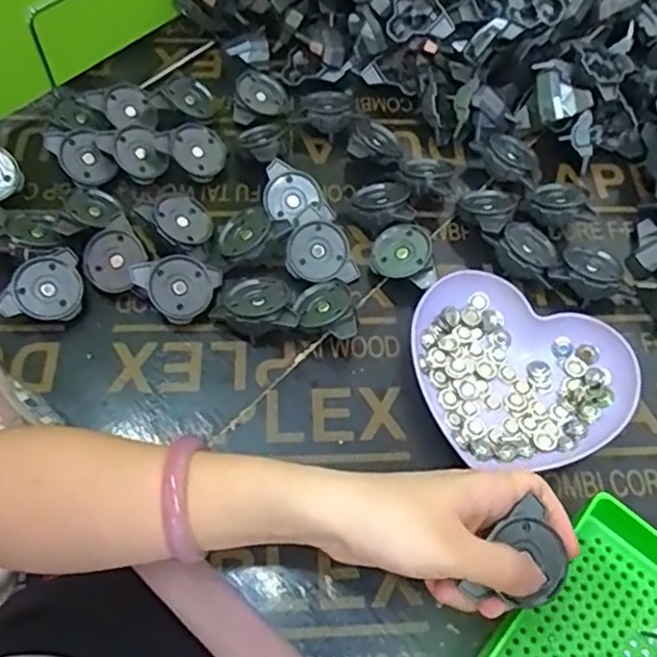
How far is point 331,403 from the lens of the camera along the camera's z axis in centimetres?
42.5

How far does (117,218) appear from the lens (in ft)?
1.489

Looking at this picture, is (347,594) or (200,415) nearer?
(347,594)

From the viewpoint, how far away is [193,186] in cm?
49.7

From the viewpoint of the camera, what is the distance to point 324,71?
543 millimetres

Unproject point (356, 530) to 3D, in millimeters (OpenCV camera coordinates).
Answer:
(14, 98, 313)

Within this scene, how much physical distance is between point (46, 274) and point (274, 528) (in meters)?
0.240

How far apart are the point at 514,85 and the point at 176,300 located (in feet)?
1.065

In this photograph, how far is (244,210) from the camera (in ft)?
1.564

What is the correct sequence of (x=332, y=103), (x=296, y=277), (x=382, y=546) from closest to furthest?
(x=382, y=546) < (x=296, y=277) < (x=332, y=103)

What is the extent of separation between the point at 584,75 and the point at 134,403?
1.361 feet

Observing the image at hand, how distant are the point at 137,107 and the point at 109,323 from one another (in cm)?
18.8

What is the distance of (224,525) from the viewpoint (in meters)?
0.325

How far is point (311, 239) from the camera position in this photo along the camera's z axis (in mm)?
458

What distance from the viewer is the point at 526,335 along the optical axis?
17.40 inches

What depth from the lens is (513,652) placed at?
350 mm

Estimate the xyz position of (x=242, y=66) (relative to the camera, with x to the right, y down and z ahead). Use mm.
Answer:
(-73, -223, 548)

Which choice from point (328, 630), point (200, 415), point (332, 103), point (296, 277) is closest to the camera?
point (328, 630)

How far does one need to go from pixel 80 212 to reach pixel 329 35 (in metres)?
0.254

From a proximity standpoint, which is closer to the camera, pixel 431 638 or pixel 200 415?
pixel 431 638

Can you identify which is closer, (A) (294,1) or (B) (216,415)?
(B) (216,415)

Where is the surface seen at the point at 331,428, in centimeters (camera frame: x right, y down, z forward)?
(0.2, 6.5, 41.7)

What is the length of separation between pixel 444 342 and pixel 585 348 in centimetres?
9.6
